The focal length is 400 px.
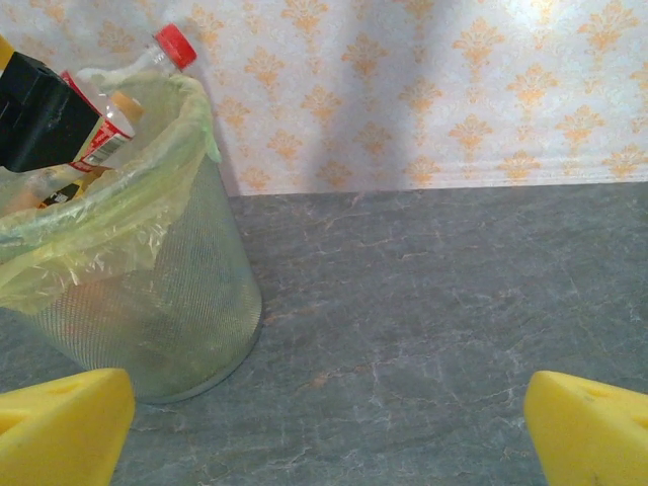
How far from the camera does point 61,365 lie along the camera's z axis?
20.24 inches

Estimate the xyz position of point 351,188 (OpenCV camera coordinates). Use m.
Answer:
(0.041, -0.087, 0.678)

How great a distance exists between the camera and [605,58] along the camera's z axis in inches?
18.78

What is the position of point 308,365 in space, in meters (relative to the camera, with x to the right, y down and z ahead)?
(-0.023, 0.143, 0.452)

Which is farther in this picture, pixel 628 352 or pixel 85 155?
pixel 628 352

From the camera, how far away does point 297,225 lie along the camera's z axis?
2.098 feet

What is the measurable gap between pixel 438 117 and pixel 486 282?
0.243m

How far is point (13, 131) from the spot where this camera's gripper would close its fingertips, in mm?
234

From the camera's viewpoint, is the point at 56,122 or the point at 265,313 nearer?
the point at 56,122

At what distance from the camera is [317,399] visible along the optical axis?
42.1 centimetres

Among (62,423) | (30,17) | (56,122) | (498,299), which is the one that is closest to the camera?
(62,423)

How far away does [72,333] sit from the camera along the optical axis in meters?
0.339

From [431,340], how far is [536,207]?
0.907 ft

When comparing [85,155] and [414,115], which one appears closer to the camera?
[85,155]

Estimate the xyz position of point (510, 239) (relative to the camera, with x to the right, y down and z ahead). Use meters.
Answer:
(0.249, 0.000, 0.538)

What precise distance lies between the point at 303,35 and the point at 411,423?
1.584 feet

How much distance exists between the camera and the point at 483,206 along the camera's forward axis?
59.5 cm

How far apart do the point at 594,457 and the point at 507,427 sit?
349mm

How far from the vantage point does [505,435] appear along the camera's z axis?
1.193 feet

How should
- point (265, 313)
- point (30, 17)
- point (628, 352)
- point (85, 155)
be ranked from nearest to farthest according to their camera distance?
point (85, 155) < point (628, 352) < point (265, 313) < point (30, 17)

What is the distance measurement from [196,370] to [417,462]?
239 millimetres

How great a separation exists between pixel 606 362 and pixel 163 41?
49.8 centimetres

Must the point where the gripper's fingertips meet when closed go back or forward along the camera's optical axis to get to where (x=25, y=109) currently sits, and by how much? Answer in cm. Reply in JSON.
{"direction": "forward", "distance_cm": 12.1}

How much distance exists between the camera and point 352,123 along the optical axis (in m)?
0.594

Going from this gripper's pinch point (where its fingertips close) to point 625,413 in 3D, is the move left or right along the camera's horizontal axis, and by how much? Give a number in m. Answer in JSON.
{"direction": "right", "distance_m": 0.052}

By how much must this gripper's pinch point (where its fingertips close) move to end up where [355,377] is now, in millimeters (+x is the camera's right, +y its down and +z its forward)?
(30, 115, 339)

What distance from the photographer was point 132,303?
325 mm
